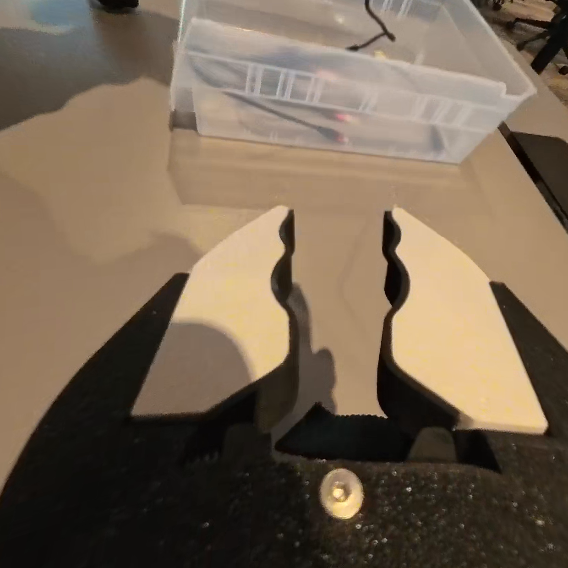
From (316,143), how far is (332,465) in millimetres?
309

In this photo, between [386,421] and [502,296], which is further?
[386,421]

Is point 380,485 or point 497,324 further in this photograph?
point 497,324

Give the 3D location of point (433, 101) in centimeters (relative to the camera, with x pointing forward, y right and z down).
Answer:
(27.6, 12.7, -15.4)

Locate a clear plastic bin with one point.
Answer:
[327, 33]

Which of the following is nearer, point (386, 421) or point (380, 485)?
point (380, 485)

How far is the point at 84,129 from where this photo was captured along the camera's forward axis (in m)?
0.29

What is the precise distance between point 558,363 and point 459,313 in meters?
0.02

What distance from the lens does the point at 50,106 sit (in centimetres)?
29.8

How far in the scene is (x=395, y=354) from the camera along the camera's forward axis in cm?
7.4

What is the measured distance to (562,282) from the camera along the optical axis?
1.002 feet

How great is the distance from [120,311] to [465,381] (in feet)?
0.68

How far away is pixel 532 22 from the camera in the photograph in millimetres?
2479

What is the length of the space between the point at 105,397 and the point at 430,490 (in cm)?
5.6

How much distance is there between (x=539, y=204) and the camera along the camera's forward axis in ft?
1.16

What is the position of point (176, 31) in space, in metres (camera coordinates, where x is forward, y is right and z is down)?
(0.378, -0.110, -0.268)

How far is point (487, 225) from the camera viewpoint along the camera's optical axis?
32.3 cm

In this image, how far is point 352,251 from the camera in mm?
282
